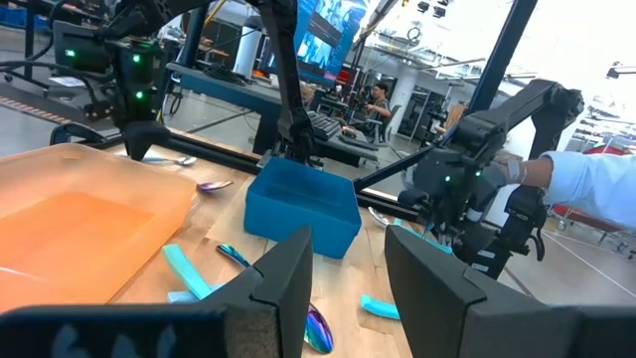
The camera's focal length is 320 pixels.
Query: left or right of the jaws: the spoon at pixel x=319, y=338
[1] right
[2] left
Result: 2
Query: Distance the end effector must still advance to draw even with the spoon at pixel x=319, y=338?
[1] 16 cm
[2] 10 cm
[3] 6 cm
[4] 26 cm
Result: 1
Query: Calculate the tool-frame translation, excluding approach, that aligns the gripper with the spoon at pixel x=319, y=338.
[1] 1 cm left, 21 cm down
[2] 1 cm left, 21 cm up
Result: 1
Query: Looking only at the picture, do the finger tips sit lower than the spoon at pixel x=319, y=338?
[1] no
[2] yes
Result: 1
